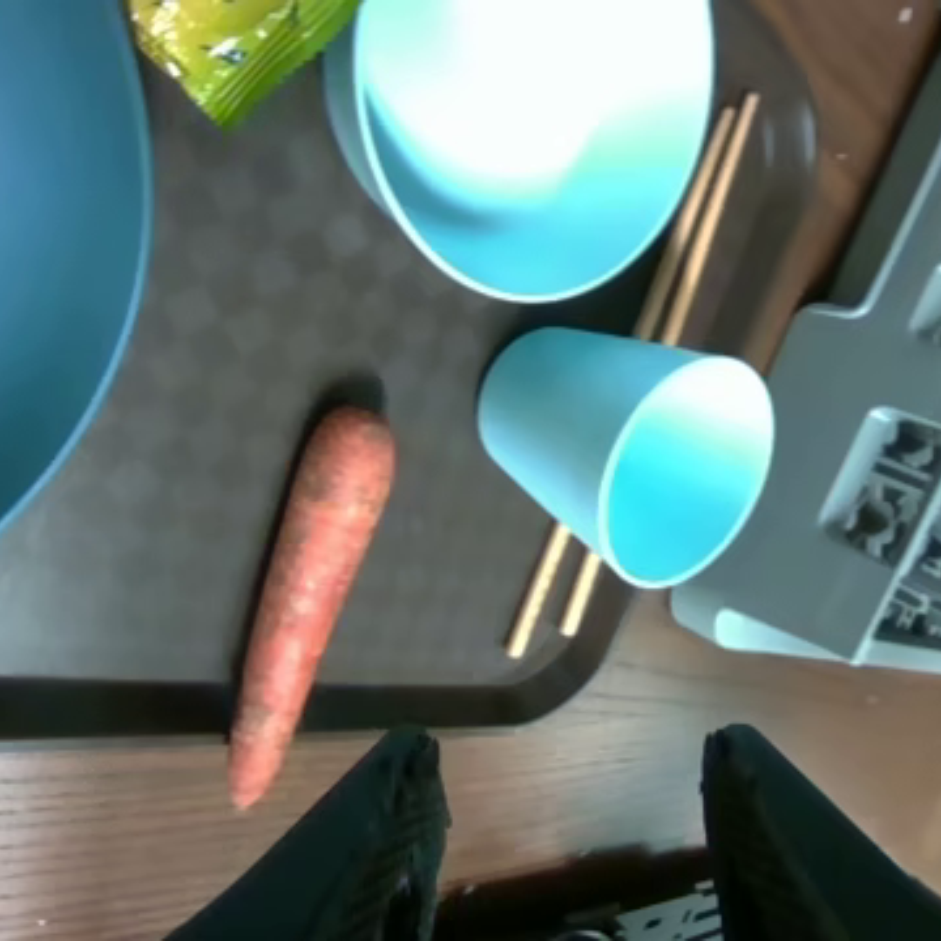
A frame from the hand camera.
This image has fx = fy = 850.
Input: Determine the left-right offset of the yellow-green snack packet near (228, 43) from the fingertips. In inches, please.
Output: Left: 2.9 in
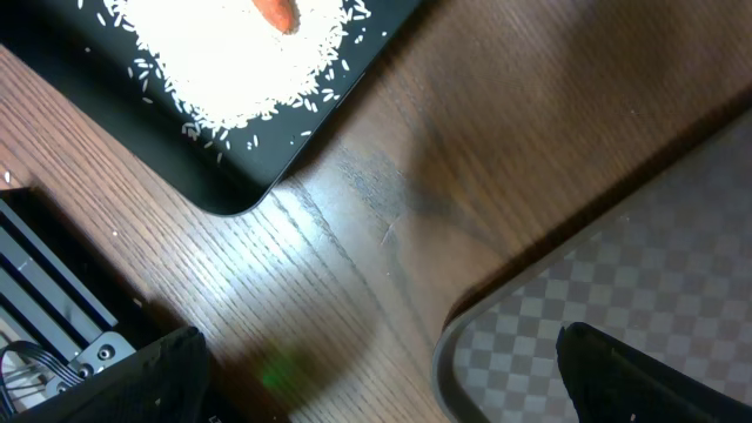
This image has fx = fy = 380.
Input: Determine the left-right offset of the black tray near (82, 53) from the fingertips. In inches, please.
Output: Left: 6.7 in
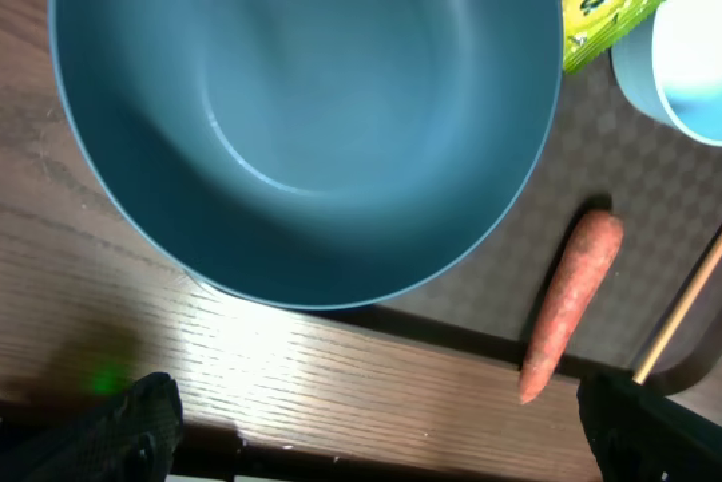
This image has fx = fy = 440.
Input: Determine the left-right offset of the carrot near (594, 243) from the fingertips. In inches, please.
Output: Right: 5.2 in
